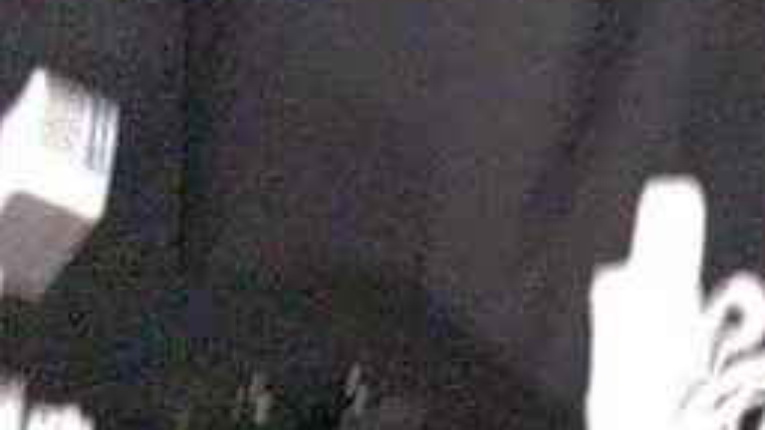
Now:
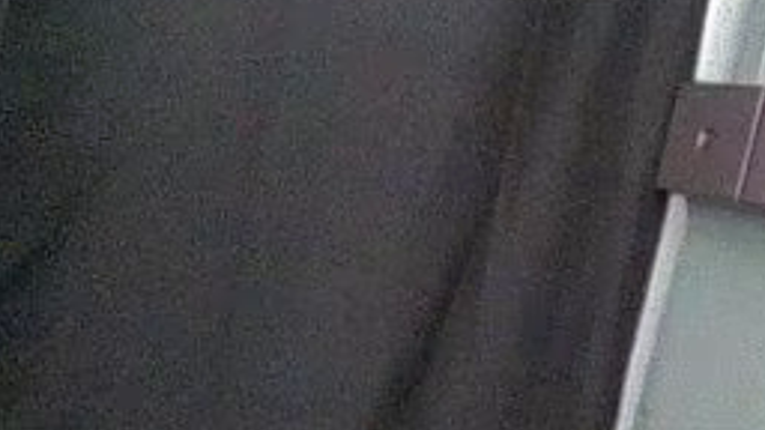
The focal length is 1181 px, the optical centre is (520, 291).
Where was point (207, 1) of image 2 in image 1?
out of view
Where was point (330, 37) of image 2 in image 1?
out of view
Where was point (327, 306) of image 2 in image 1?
out of view
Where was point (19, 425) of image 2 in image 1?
[258, 15]
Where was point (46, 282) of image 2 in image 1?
out of view
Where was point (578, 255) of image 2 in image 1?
out of view
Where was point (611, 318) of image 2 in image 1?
out of view
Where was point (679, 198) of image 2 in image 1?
out of view
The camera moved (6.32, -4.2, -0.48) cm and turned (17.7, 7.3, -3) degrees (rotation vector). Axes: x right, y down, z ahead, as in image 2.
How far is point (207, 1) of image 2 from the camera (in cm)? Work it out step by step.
In image 1: out of view, so can't triangulate
Depth ≈ 79.1 cm
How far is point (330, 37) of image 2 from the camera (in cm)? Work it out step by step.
In image 1: out of view, so can't triangulate
Depth ≈ 83.1 cm
